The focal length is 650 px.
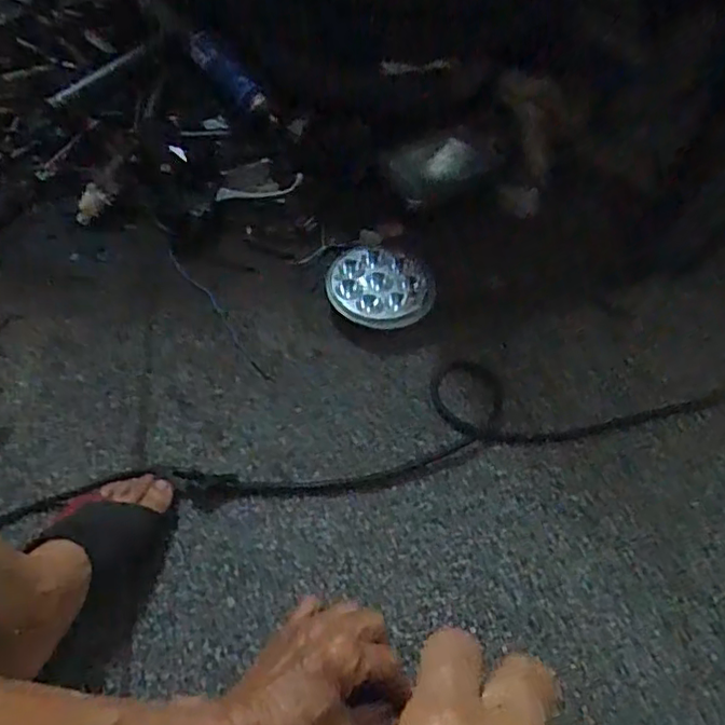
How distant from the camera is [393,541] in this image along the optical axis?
65.6 centimetres

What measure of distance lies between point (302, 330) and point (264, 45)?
1.268ft

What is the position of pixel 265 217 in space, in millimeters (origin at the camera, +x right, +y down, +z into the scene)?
(-132, -198, 884)

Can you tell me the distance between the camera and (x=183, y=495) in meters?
0.67

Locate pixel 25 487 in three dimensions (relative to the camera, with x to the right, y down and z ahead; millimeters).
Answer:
(-347, 128, 665)

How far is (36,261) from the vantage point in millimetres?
864

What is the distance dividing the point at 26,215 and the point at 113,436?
0.38m

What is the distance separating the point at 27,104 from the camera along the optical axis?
93.9cm

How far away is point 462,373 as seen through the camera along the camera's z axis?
0.77 meters

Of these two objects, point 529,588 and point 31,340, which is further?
point 31,340

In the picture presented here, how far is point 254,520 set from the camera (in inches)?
26.04

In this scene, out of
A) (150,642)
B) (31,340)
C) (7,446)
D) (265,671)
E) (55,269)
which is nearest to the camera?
(265,671)

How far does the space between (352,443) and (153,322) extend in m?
0.29

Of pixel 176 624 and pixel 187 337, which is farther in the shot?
pixel 187 337

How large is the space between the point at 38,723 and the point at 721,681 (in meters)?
0.59

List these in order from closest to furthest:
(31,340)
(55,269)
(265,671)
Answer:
(265,671), (31,340), (55,269)

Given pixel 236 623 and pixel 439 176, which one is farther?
pixel 439 176

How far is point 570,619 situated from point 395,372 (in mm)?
320

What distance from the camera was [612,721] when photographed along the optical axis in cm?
58.1

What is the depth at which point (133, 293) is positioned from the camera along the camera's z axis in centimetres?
83.3

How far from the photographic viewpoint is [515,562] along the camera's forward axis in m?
0.65

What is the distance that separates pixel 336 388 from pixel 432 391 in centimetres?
11.2

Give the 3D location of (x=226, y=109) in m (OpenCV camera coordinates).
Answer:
(-0.208, -0.386, 0.988)
